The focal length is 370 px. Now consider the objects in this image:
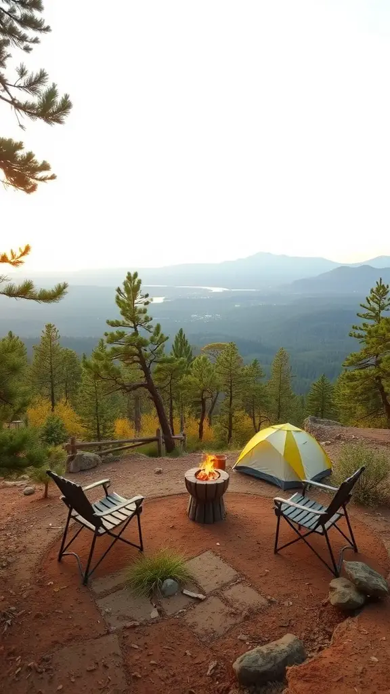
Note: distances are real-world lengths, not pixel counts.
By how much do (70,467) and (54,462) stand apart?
6.55 feet

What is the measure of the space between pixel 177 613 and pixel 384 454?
652 centimetres

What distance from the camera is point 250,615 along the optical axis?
4254mm

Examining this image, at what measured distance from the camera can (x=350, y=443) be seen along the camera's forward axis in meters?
10.9

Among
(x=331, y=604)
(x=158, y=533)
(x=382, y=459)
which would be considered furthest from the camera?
(x=382, y=459)

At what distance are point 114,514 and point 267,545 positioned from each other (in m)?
2.36

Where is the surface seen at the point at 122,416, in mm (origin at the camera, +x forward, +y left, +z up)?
(38781, 7595, -7242)

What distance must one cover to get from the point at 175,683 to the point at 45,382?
2776 centimetres

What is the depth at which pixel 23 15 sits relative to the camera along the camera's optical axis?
484 cm

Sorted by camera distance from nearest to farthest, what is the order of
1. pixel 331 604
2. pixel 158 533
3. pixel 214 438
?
pixel 331 604 → pixel 158 533 → pixel 214 438

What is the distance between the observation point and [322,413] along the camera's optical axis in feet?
113

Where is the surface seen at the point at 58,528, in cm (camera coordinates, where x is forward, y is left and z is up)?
(625, 229, -306)

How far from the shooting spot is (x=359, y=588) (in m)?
4.36

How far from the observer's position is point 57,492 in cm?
791

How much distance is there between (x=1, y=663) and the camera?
3715 mm

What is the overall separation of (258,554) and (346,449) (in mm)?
3515

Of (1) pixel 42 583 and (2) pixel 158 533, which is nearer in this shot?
(1) pixel 42 583

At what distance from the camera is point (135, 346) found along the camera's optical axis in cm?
1522

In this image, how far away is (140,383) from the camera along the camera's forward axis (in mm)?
15227

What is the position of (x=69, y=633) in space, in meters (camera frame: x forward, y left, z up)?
(4.02, 1.36, -3.09)

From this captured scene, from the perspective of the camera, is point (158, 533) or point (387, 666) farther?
point (158, 533)

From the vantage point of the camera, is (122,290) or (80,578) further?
(122,290)

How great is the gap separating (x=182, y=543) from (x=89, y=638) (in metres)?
1.95
